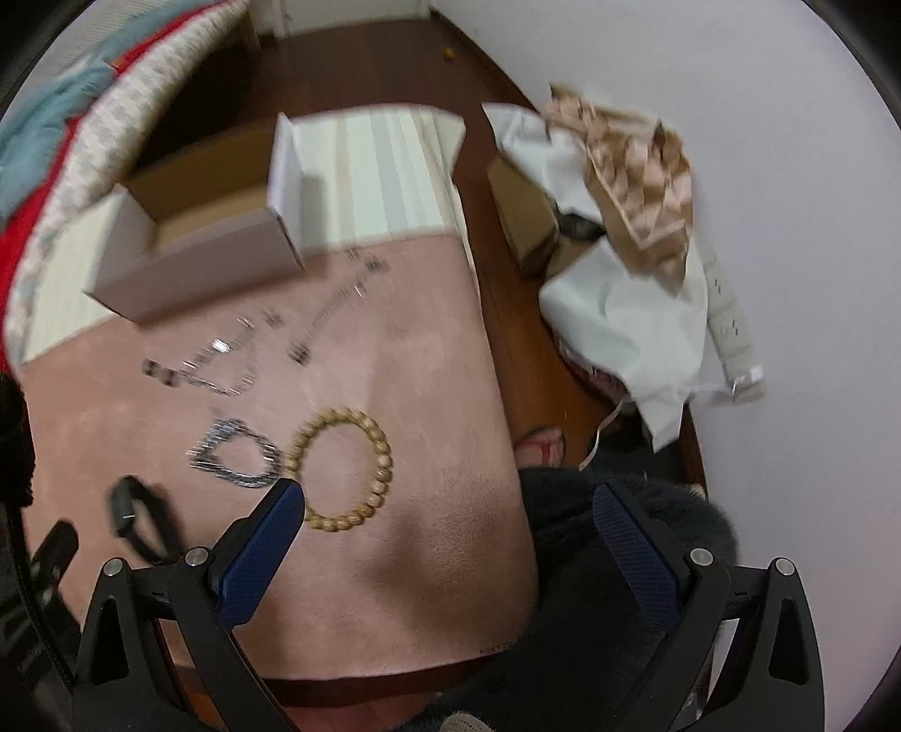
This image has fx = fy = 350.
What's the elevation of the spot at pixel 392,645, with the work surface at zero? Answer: 0 millimeters
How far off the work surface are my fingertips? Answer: 94 millimeters
